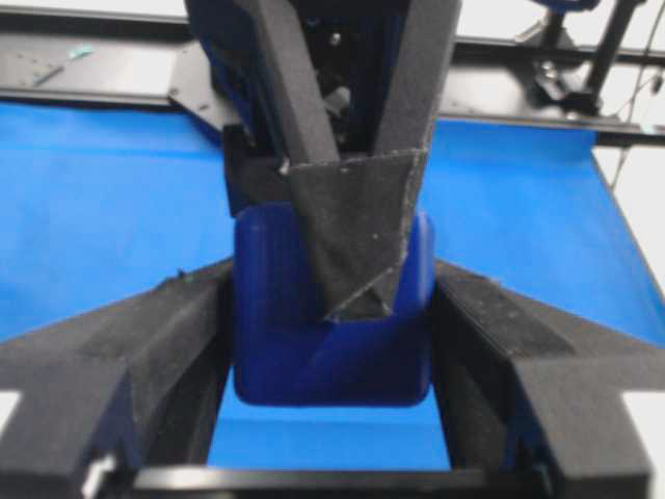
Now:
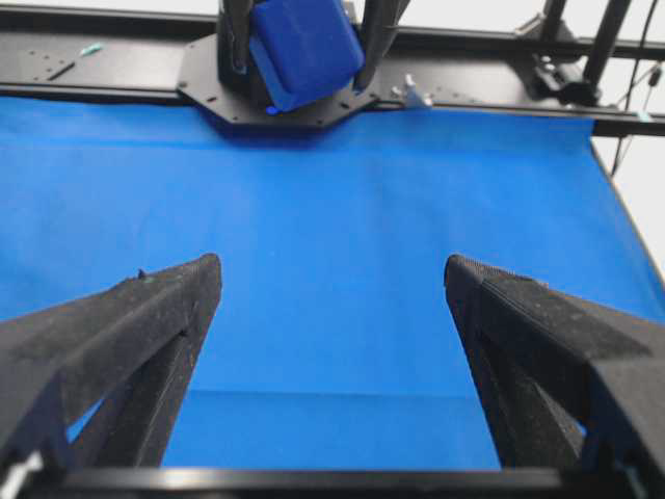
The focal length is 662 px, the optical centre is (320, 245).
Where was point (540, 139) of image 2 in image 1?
[541, 150]
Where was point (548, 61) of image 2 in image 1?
[548, 69]
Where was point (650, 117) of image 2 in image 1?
[653, 129]
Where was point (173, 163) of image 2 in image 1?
[163, 173]
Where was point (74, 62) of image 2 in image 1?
[62, 67]
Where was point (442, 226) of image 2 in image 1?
[439, 240]
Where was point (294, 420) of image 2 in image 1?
[285, 446]
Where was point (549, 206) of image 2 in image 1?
[549, 220]
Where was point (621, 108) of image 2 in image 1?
[623, 118]
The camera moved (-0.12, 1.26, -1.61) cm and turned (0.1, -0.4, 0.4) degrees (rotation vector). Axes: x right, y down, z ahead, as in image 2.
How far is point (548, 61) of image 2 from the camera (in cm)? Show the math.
In image 1: (548, 69)
Lens distortion: small
Without the rotation = (548, 69) rotated by (-0.1, 0.4, -0.4) degrees = (552, 68)
Shift in y = 68 - 61 = 7 px, too small to triangulate
Depth by eye ≈ 76.7 cm
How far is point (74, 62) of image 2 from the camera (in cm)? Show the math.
In image 1: (62, 67)
Lens distortion: small
Without the rotation = (62, 67) rotated by (-0.1, 0.4, -0.4) degrees = (66, 70)
Shift in x = 66 - 74 = -8 px, too small to triangulate
Depth by eye ≈ 70.3 cm
